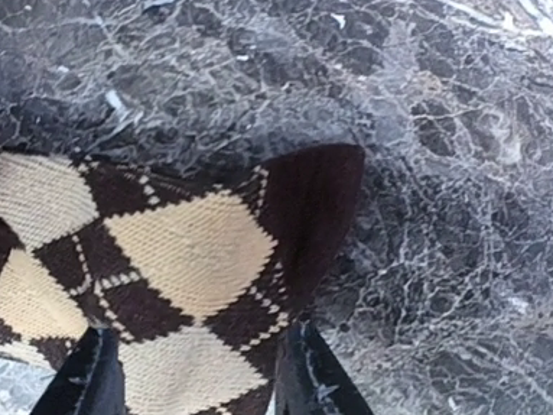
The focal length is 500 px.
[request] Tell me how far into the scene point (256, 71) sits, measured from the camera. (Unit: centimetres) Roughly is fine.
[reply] 16 centimetres
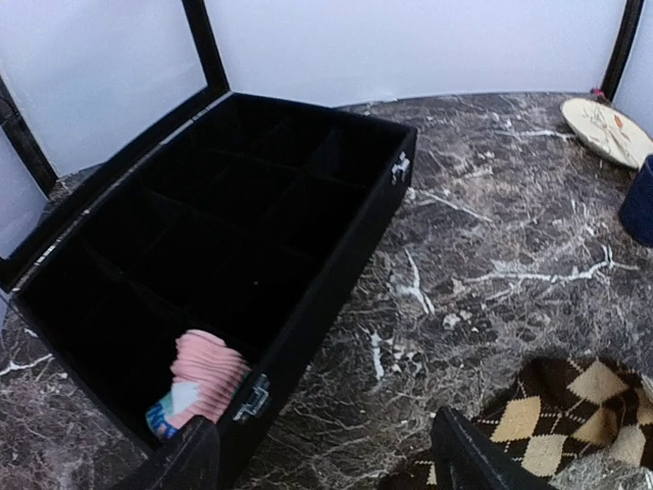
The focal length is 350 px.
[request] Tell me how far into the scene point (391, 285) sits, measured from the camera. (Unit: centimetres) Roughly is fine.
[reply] 30 centimetres
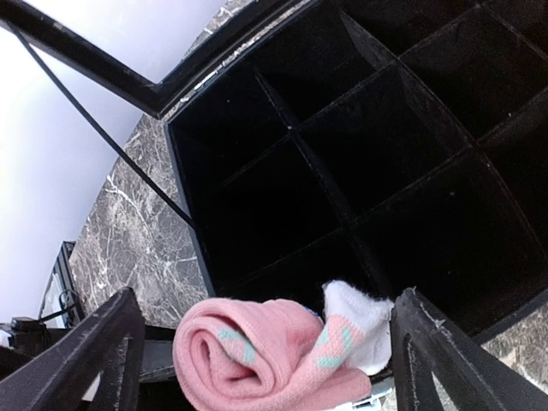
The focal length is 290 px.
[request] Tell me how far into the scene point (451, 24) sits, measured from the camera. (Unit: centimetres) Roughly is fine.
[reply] 14 centimetres
